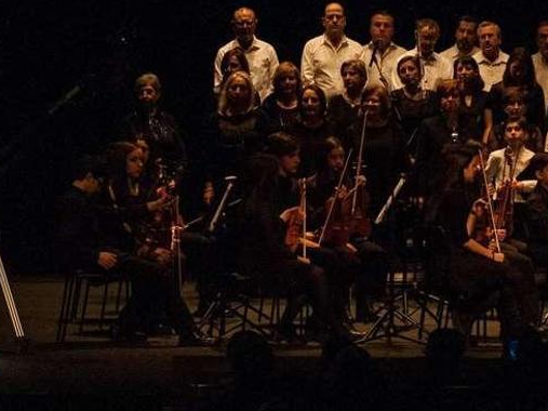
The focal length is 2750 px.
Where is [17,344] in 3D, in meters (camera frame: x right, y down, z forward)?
(-1.48, 0.80, 15.84)

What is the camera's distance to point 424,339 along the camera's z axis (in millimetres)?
17021

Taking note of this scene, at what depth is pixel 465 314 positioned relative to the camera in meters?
16.5

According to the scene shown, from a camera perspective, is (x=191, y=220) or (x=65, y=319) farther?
(x=191, y=220)

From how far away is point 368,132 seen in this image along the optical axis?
60.8 feet

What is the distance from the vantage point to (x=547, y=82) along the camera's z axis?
21.2 m

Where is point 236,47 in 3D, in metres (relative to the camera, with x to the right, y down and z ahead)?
(-0.28, -1.17, 20.24)

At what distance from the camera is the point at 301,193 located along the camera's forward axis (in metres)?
17.0

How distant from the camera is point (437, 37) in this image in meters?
20.6

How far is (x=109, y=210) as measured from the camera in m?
16.9

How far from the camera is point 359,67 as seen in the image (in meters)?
19.3

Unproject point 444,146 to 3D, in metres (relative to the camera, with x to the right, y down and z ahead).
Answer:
(1.06, -0.37, 17.15)

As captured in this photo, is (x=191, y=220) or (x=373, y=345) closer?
(x=373, y=345)

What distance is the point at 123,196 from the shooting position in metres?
17.0

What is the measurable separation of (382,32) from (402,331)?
12.0 feet

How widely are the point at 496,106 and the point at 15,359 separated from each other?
5728mm

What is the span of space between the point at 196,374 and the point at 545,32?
1167cm

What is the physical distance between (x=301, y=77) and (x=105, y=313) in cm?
225

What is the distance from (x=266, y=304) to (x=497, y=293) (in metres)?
4.06

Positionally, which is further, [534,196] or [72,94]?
[72,94]

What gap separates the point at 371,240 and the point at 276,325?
1.14 m
